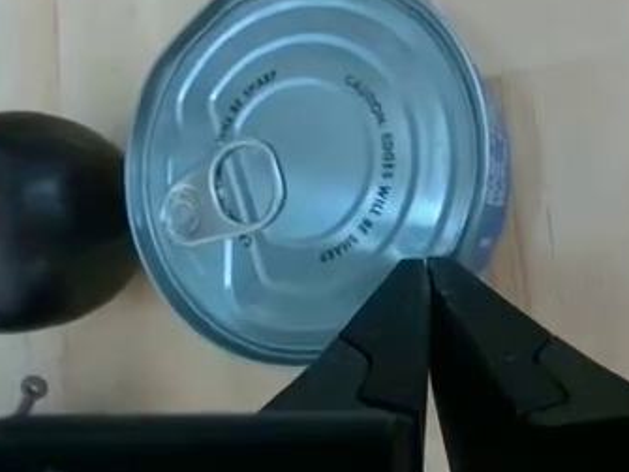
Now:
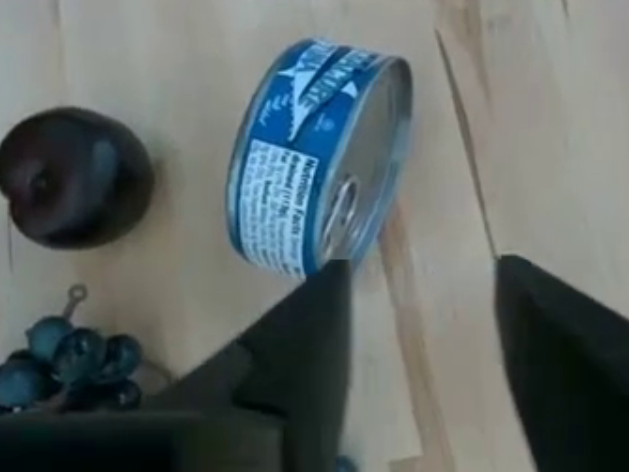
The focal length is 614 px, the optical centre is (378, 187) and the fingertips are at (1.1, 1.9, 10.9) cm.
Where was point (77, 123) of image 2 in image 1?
[5, 145]
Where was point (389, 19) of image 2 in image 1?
out of view
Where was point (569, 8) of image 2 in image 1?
out of view
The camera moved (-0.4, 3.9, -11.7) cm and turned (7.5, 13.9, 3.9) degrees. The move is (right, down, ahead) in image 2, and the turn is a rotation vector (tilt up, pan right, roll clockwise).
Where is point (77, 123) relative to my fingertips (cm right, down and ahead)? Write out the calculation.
Same point in image 1: (5, 145)
Lens distortion: small
Without the rotation = (5, 145) rotated by (-7.5, -13.9, -3.9) degrees = (-241, 262)
Parallax in x = -241 - 77 = -318 px
Pixels from centre = -241 - 378 = -619 px
Depth = (focal length * move right - pixels from centre * move ahead) / parallax = (614 * (-0.4) - (-619) * (-11.7)) / (-318) = (-245.6 - 7242.3) / (-318) = -7487.9 / (-318) = 23.5 cm
Right of the camera = (x - centre x) * depth / focal length = (77 - 378) * 23.5 / 614 = -11.5 cm
Down from the camera = (y - centre y) * depth / focal length = (123 - 187) * 23.5 / 614 = -2.4 cm
From the fingertips = (right, down, depth) - fingertips = (-11.5, -2.4, 23.5) - (1.1, 1.9, 10.9) = (-12.6, -4.3, 12.6) cm
If I closed now, would that point be between the fingertips? no
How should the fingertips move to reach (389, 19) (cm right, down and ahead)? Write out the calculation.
Same point in image 1: out of view, so can't triangulate
Estimated depth ~ 27.1 cm
Right of the camera = (x - centre x) * depth / focal length = (389 - 378) * 27.1 / 614 = 0.5 cm
Down from the camera = (y - centre y) * depth / focal length = (19 - 187) * 27.1 / 614 = -7.4 cm
From the fingertips = (right, down, depth) - fingertips = (0.5, -7.4, 27.1) - (1.1, 1.9, 10.9) = (-0.6, -9.3, 16.2) cm
If I closed now, would that point be between the fingertips? no
